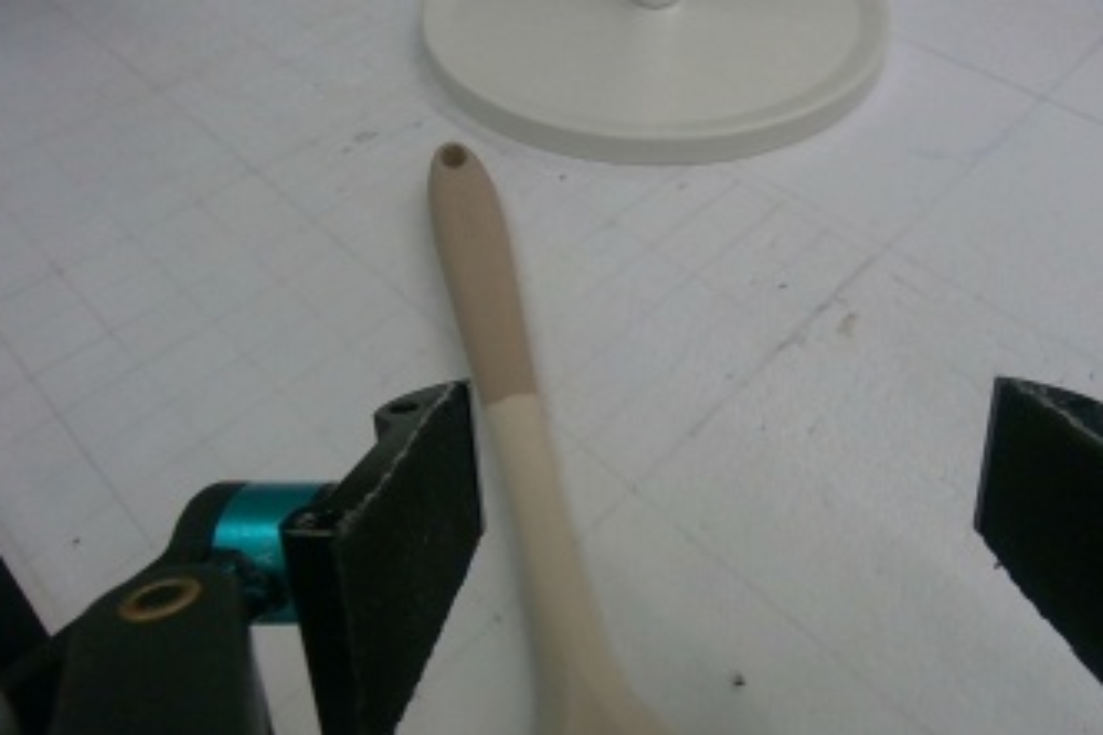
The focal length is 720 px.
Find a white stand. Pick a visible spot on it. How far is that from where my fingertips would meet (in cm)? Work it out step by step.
Where the fingertips would meet: at (712, 438), depth: about 11.2 cm
White stand: at (624, 81), depth: about 28.4 cm
Forward = object depth - fingertip depth = 28.4 - 11.2 = 17.2 cm
Right of the fingertips: about -2.1 cm
Down from the fingertips: about -13.1 cm
Straight-line distance = sqrt(forward^2 + right^2 + down^2) = sqrt(17.2^2 + (-2.1)^2 + (-13.1)^2) = 21.7 cm
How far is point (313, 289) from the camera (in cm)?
23.3
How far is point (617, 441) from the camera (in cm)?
20.1
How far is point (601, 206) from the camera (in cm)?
25.8
